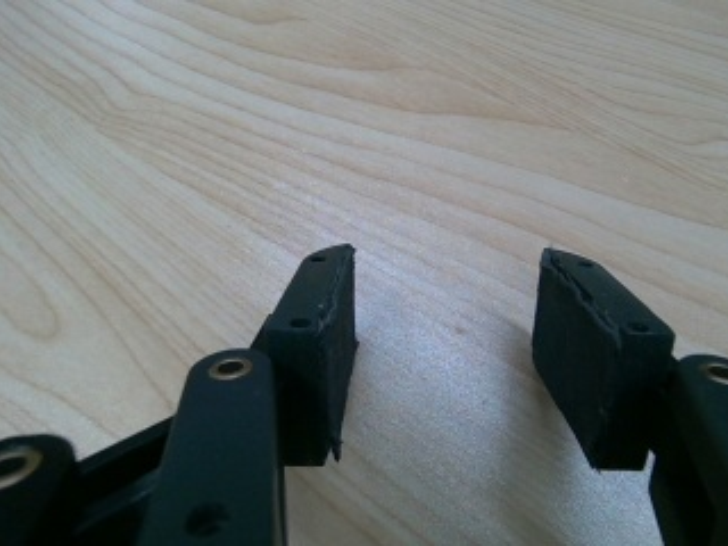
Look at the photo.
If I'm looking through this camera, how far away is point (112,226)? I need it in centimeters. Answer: Around 13.5 cm
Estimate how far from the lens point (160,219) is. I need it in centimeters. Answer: Around 13.5 cm
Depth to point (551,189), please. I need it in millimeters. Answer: Around 133 mm
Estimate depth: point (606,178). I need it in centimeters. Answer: Around 13.4 cm
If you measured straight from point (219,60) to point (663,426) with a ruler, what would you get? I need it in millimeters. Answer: Around 172 mm
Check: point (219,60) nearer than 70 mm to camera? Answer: No
